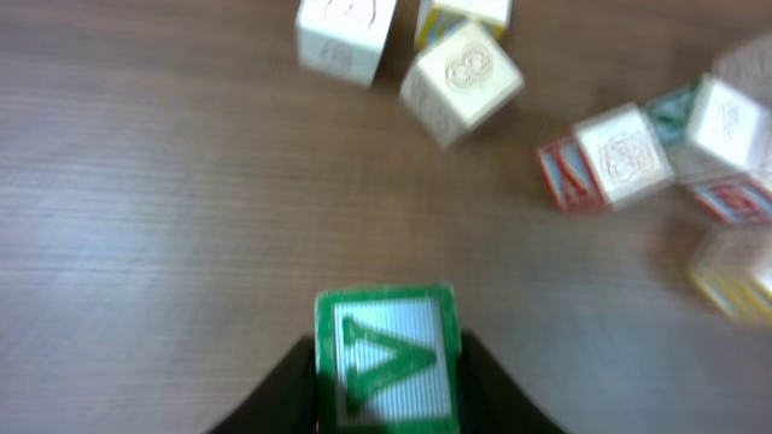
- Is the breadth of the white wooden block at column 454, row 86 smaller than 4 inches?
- Yes.
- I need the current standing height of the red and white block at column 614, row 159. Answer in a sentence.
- Its top is 1.4 inches up.
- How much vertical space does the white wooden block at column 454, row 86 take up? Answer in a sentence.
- It stands 1.2 inches high.
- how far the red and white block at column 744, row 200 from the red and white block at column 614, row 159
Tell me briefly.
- Somewhere around 2.9 inches.
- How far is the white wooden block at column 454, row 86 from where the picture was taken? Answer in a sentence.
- The white wooden block at column 454, row 86 sits about 5.3 inches away.
